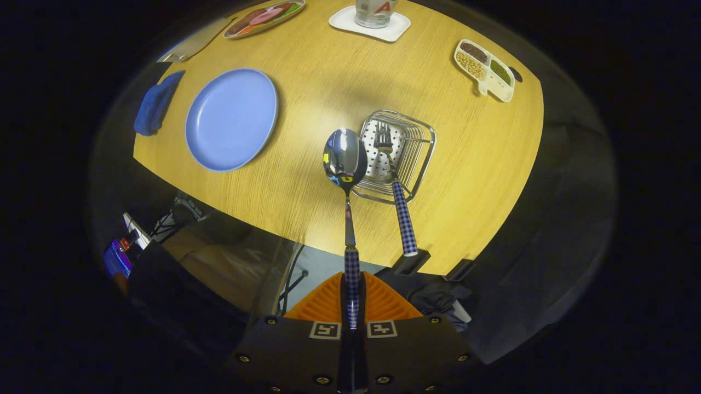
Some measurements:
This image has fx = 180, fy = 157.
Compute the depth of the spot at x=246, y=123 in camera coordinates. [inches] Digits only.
8.8
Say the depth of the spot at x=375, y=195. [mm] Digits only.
291
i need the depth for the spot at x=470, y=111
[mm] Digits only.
229
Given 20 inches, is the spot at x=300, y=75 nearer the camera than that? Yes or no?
Yes
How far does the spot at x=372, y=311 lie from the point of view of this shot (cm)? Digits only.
8.1
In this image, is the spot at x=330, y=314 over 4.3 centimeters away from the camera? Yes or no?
Yes
